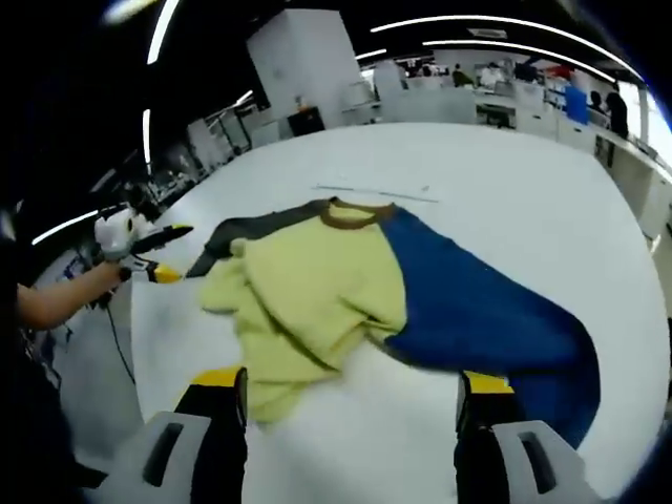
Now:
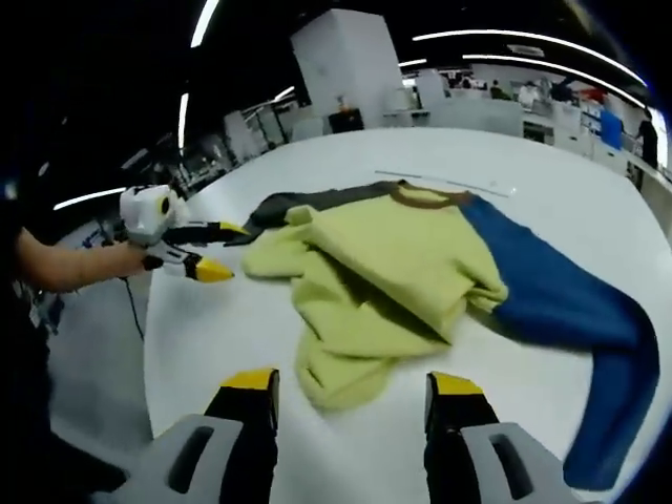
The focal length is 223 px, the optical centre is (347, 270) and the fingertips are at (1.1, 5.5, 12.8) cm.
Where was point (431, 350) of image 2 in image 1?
[324, 376]
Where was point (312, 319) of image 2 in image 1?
[246, 349]
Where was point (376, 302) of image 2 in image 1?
[290, 334]
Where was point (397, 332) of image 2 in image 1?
[301, 360]
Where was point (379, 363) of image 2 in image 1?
[289, 387]
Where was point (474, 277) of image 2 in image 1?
[363, 311]
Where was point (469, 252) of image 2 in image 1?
[378, 275]
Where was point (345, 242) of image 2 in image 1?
[266, 277]
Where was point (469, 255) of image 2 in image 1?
[378, 280]
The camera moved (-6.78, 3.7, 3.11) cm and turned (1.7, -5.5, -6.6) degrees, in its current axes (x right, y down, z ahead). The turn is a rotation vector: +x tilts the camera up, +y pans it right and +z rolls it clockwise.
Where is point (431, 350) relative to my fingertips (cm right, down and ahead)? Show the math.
Match in image 1: (324, 376)
Lens distortion: too large to triangulate
Depth: about 13.9 cm
Right of the camera: about 5.7 cm
Down from the camera: about 5.5 cm
Offset = (right, down, depth) - fingertips = (5.7, 5.5, 13.9) - (1.1, 5.5, 12.8) = (4.6, 0.0, 1.1) cm
Would the fingertips close on that exact spot? maybe
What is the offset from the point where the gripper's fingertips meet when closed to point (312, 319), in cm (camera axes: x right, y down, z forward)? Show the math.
Match in image 1: (246, 349)
Lens distortion: too large to triangulate
Depth: about 18.7 cm
Right of the camera: about -3.0 cm
Down from the camera: about 4.3 cm
Offset = (right, down, depth) - fingertips = (-3.0, 4.3, 18.7) - (1.1, 5.5, 12.8) = (-4.1, -1.2, 5.9) cm
Would the fingertips close on that exact spot? no
